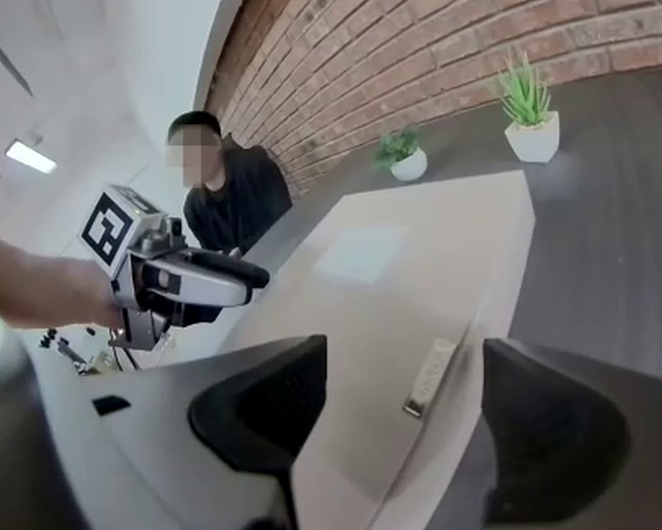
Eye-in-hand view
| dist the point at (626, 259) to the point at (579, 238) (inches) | 1.7 |
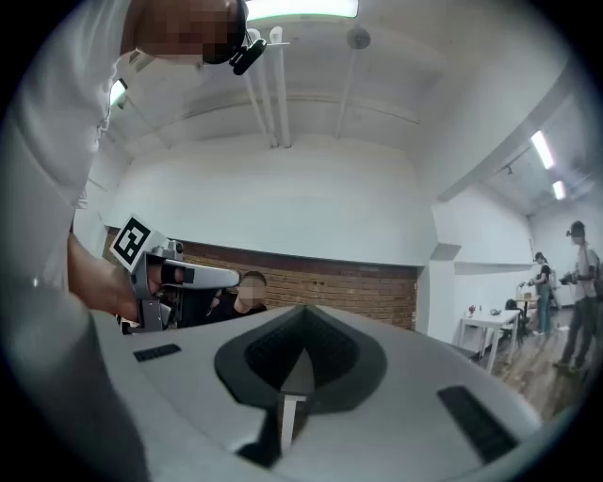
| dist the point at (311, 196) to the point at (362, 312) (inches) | 49.8 |
